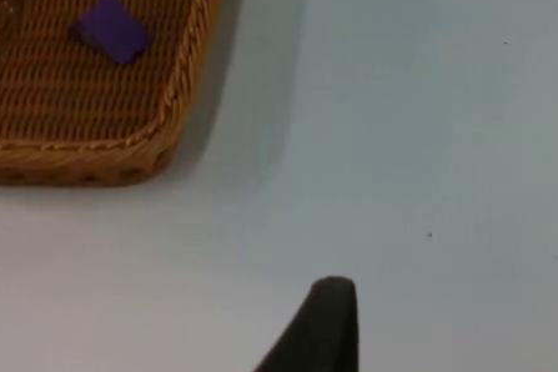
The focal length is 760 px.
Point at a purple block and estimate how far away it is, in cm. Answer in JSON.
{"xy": [105, 28], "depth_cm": 51.8}
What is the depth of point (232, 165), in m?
0.479
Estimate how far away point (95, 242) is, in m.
0.445
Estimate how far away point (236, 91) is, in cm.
51.9
